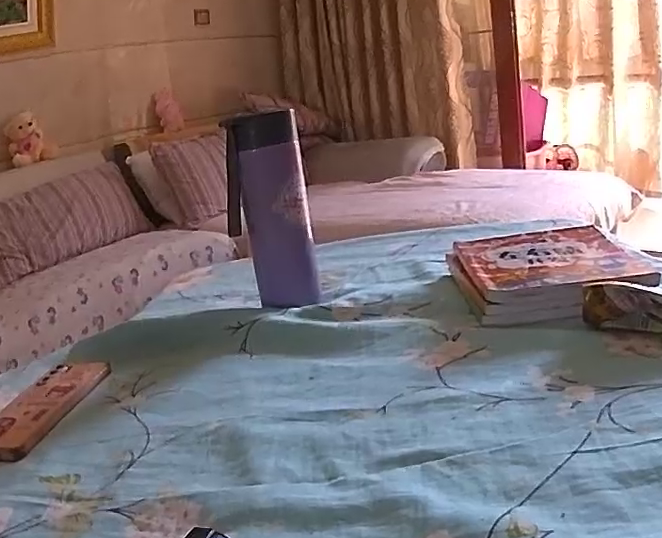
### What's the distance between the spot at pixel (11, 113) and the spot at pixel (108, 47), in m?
0.53

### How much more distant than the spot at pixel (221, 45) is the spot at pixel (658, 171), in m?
0.45

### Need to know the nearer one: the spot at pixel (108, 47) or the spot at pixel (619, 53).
spot at pixel (108, 47)

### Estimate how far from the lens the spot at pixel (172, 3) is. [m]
2.68

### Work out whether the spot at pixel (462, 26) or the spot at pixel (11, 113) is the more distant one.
spot at pixel (462, 26)

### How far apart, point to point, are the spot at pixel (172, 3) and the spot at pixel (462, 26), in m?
1.39

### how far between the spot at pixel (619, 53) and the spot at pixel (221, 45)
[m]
2.31

